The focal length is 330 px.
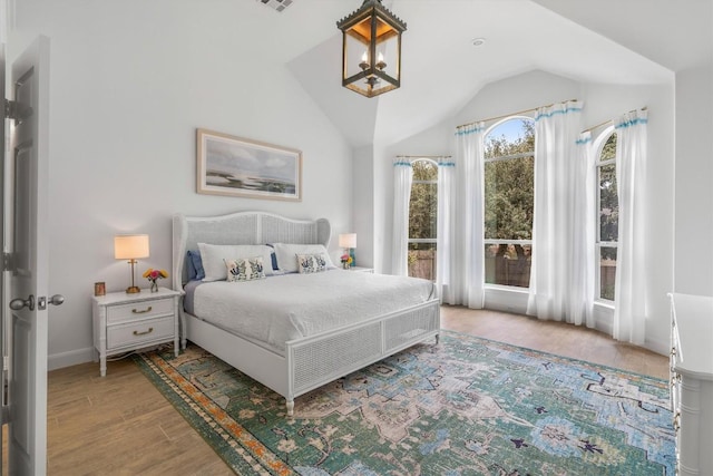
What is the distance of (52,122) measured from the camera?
9.56 ft

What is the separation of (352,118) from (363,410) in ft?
13.5

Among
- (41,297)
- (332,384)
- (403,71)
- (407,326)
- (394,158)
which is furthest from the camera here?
(394,158)

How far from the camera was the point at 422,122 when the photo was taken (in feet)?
17.9

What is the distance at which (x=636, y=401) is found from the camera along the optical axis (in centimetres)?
239

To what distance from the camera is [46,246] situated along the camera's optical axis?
1191 mm

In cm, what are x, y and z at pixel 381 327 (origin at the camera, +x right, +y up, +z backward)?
(22, -77, -288)

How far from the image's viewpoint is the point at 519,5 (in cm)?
320

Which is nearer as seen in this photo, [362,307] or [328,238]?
[362,307]

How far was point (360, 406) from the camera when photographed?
2324mm

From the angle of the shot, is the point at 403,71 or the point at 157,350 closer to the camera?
the point at 157,350

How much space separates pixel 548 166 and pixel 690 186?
1.71 meters

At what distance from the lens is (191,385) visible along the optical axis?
8.59ft

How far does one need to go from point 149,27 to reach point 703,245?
5.55m

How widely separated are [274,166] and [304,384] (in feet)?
10.1

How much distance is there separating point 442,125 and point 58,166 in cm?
505

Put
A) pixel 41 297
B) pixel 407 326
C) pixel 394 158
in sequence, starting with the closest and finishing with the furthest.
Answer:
pixel 41 297, pixel 407 326, pixel 394 158

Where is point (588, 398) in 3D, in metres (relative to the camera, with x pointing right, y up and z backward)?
(1.71, -1.18, -2.45)

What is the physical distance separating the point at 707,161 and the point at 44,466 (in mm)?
4603

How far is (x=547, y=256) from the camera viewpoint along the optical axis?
450 cm

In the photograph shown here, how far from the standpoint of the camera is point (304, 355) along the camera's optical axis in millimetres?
2289

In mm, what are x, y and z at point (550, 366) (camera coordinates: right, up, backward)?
(1758, -1159, -3018)

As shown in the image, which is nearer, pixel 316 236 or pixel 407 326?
pixel 407 326
